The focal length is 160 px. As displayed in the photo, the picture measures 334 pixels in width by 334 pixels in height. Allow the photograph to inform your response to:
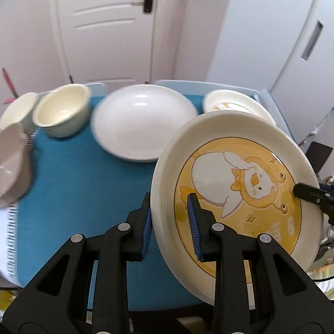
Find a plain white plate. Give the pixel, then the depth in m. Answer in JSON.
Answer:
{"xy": [143, 126], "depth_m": 0.268}

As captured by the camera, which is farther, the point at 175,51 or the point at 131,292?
the point at 175,51

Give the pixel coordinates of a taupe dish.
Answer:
(3,164)

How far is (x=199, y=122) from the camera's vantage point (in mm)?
141

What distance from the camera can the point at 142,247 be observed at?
69 mm

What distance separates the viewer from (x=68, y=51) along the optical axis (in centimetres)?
87.5

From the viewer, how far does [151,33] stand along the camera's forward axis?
2.856ft

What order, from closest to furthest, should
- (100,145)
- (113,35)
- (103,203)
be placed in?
1. (103,203)
2. (100,145)
3. (113,35)

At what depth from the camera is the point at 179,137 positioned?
0.13 meters

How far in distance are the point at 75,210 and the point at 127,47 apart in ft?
4.21

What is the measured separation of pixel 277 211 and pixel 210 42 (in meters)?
0.53

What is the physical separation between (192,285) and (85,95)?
1.027ft

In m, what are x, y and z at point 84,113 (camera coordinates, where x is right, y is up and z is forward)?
(-0.149, 0.094, 0.244)

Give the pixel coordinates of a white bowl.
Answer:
[18, 110]

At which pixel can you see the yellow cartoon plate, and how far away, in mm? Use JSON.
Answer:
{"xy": [238, 177], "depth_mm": 149}

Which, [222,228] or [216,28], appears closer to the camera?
[222,228]

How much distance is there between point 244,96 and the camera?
1.058 ft

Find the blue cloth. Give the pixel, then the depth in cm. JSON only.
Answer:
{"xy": [81, 180], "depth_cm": 21.0}

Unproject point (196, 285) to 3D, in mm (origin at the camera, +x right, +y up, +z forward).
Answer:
(19, -79, 81)

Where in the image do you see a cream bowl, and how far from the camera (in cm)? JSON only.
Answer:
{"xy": [62, 113], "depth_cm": 26.2}

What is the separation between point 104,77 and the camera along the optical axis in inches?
47.01

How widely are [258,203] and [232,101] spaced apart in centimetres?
27.5

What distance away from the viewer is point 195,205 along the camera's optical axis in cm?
9.7
